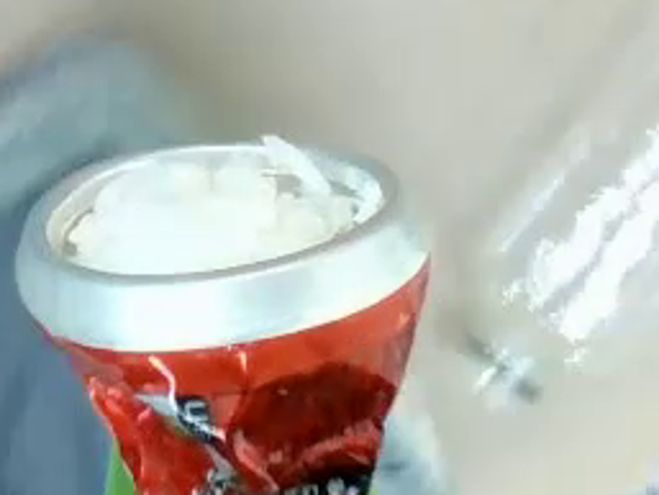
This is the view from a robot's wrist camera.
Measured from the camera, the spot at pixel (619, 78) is 0.396 m away.
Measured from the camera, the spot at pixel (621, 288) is 0.442 m away.
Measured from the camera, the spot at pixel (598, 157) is 0.409 m away.
